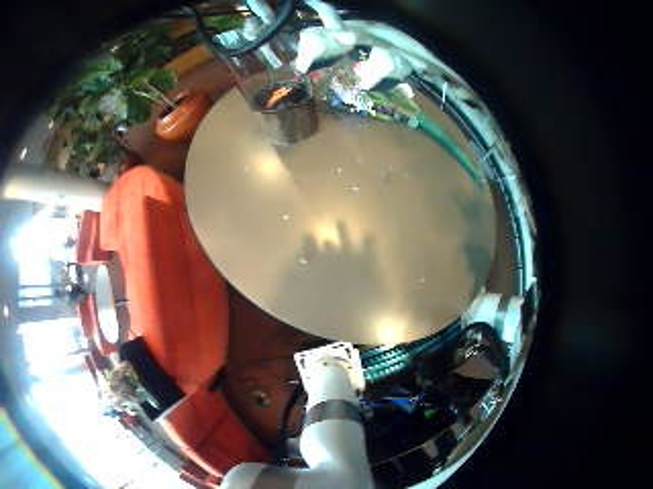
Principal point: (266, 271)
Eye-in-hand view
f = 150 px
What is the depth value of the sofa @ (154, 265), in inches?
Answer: 23.6 inches
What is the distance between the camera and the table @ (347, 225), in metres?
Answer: 0.230 metres
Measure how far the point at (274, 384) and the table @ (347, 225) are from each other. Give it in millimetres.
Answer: 1268 millimetres
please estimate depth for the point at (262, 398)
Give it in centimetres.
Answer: 107.8 centimetres
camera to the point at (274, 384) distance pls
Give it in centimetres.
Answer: 103.7 centimetres
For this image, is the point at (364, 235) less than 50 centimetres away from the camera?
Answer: yes
